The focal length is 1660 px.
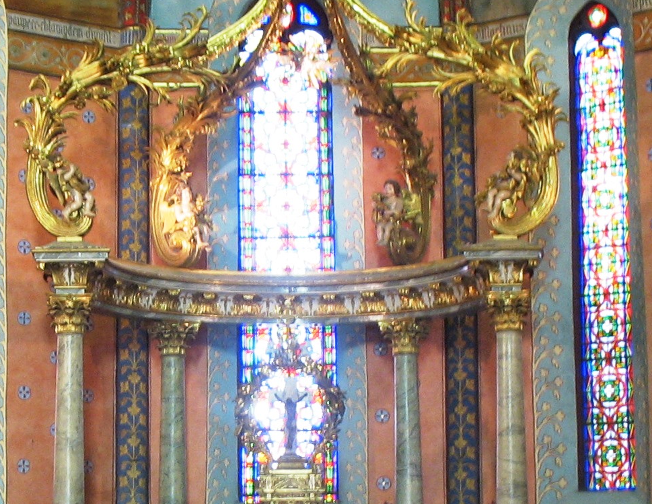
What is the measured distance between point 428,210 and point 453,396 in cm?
236

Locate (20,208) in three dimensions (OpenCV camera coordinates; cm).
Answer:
(-375, -53, 2050)

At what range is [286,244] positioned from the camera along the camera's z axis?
2168 cm

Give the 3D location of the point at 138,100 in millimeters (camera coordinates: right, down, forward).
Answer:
(-2382, -1925, 21318)

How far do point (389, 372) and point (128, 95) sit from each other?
4.87 meters

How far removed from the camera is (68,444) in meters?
18.8

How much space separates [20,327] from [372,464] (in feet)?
15.6

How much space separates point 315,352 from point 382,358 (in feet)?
2.89

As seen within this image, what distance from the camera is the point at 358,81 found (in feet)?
66.2

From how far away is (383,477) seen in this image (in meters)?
21.1

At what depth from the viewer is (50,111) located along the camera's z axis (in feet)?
61.1

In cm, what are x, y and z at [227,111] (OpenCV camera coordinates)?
(-122, -174, 2071)

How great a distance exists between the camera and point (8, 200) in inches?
805

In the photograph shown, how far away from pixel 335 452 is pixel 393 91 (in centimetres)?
466

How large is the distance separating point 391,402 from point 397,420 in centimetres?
68

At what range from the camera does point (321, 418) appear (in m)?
20.4

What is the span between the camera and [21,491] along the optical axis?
19.9m

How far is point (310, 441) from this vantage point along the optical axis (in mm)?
20435
